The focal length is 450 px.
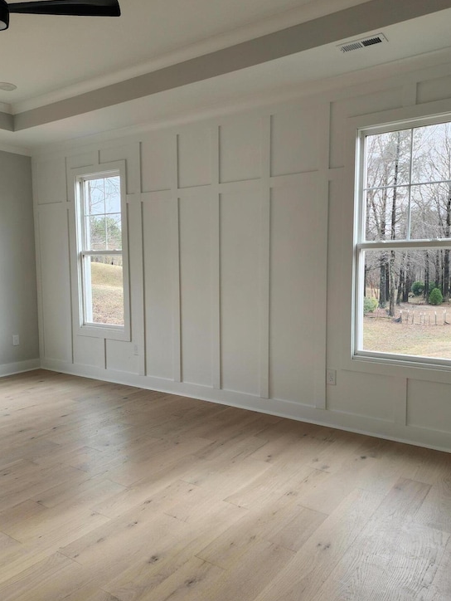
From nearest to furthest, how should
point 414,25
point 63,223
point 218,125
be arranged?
point 414,25 → point 218,125 → point 63,223

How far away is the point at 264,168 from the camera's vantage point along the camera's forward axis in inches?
150

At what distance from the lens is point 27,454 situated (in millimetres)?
3133

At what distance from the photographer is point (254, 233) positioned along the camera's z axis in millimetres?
3927

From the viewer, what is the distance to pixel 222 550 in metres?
2.08

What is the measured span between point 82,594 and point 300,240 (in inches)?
109

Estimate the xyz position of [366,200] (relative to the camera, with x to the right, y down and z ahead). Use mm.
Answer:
(1081, -763, 3424)

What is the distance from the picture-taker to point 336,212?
3.49m

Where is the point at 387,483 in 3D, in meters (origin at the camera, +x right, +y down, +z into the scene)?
(0.97, 1.10, 2.69)

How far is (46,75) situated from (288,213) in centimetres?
241

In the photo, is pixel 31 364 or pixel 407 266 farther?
pixel 31 364

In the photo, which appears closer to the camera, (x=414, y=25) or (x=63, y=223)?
(x=414, y=25)

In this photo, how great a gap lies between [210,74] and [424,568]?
333cm

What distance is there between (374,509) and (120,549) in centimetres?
133

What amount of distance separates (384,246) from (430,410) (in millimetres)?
1224

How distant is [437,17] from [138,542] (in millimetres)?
3197

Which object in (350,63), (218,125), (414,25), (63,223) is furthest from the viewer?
(63,223)

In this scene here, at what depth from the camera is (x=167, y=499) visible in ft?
8.29

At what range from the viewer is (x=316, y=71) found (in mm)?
3258

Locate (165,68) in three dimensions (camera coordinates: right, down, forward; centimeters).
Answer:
(-48, -186, 359)

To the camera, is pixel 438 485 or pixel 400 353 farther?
pixel 400 353

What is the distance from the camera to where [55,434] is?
138 inches

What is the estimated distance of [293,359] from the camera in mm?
3785
